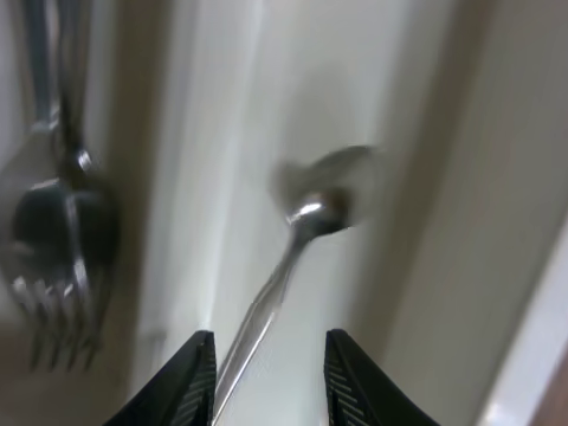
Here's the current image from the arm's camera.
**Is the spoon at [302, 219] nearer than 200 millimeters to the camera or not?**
Yes.

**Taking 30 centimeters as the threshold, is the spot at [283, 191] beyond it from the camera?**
No.

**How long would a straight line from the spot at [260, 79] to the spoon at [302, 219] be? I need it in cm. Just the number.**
4.9

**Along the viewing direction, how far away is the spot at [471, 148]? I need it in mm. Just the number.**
137

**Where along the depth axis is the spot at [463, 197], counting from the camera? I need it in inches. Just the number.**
5.6

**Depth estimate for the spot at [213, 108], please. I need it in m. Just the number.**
0.123

